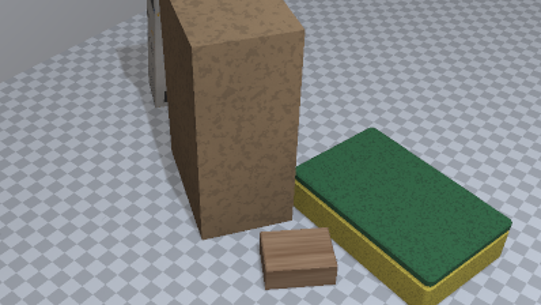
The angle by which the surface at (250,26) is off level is 0 deg.
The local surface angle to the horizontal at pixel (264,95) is 90 deg.
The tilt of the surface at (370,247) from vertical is 1 deg.
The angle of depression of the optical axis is 40 deg.
